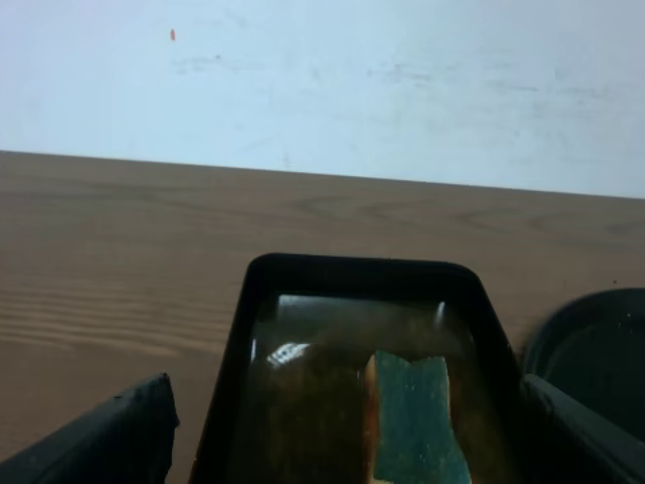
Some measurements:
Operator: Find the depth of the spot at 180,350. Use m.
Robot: The range from the camera to the spot at 180,350 is 0.319m.
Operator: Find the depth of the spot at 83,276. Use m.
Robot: The range from the camera to the spot at 83,276 is 0.387m.
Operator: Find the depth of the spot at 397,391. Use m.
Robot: The range from the camera to the spot at 397,391 is 0.259m.
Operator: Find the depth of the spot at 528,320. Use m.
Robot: The range from the camera to the spot at 528,320 is 0.363m.
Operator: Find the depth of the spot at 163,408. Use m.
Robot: The range from the camera to the spot at 163,408 is 0.096m.
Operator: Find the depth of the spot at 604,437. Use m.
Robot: The range from the camera to the spot at 604,437 is 0.064m.
